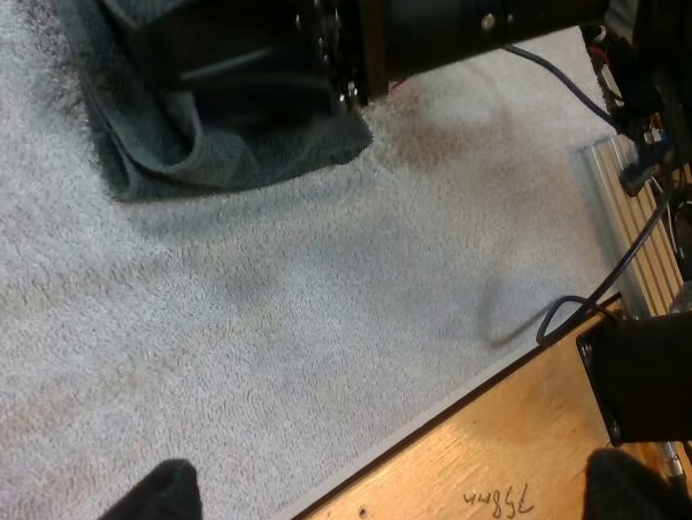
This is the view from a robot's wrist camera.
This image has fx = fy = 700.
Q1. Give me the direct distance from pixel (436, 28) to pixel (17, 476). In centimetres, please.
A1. Approx. 22.4 centimetres

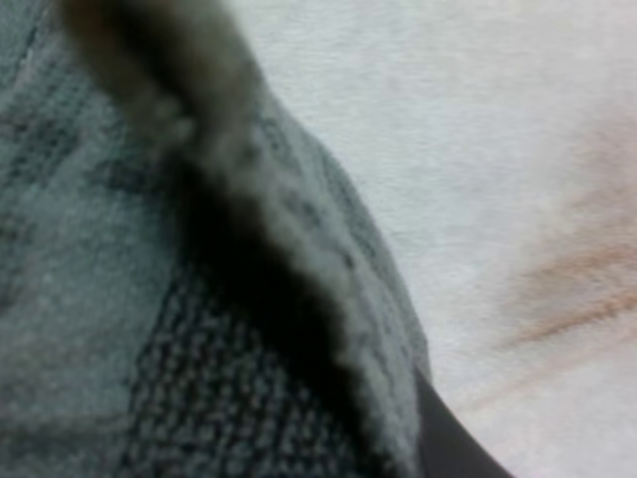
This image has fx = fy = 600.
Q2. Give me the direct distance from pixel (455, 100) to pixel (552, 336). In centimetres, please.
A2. Approx. 16.9 centimetres

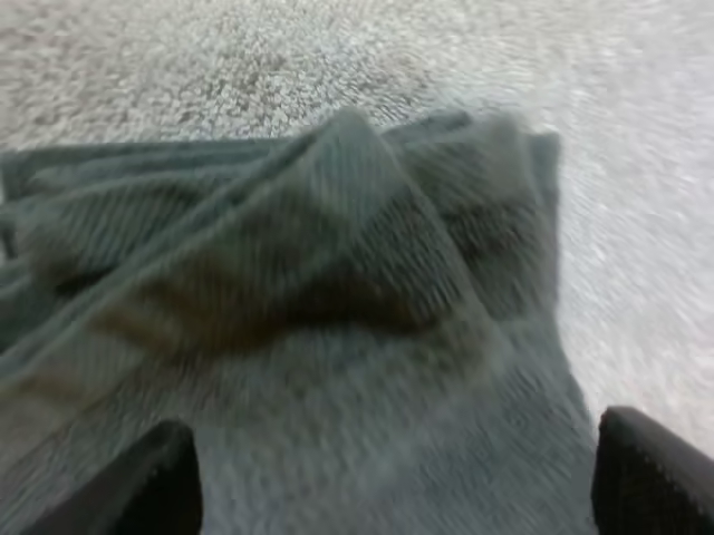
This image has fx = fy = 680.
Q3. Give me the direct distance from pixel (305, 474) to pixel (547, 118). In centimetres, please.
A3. Approx. 11.9 centimetres

